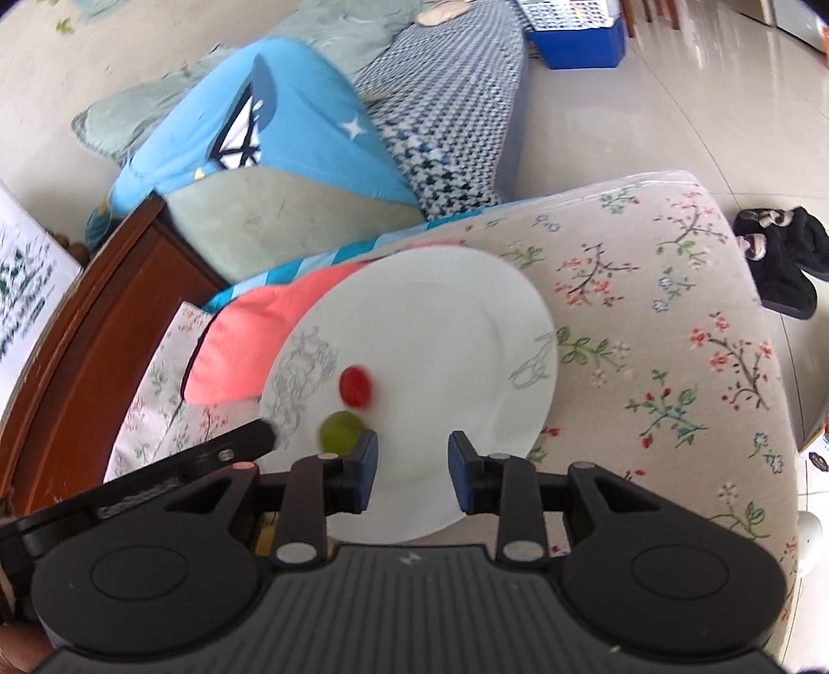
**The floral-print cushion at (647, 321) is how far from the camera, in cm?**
Looking through the camera, the floral-print cushion at (647, 321) is about 19.1 cm away.

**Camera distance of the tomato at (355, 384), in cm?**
The tomato at (355, 384) lies at roughly 24.0 cm from the camera.

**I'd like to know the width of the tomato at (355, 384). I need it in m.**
A gripper closing on the tomato at (355, 384) needs an opening of about 0.022 m.

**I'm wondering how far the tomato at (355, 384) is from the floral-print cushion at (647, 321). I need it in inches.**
The distance from the floral-print cushion at (647, 321) to the tomato at (355, 384) is 7.1 in.

